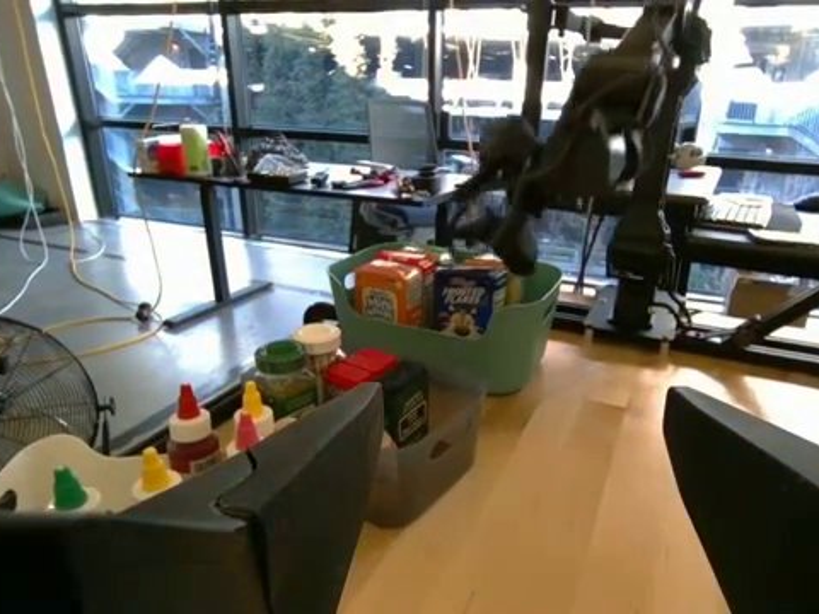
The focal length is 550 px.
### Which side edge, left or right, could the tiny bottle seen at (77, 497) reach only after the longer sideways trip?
Right

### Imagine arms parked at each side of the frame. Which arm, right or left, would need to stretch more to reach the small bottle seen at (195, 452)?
Right

